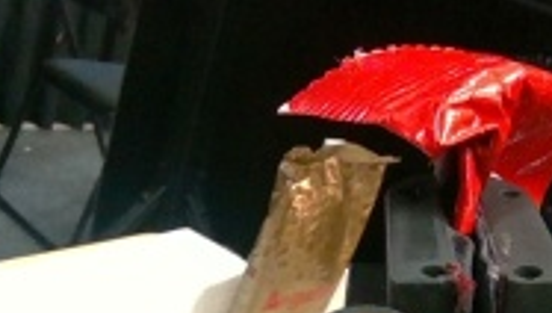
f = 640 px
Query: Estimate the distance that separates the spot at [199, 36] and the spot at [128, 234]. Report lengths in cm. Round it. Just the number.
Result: 49
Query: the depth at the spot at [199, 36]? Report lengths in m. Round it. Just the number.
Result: 1.43
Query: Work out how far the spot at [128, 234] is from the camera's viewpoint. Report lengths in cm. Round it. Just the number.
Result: 156
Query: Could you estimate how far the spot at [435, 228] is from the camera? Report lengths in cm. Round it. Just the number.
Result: 9
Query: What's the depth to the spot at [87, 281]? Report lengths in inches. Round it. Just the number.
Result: 20
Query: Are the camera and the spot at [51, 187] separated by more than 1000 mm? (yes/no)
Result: yes
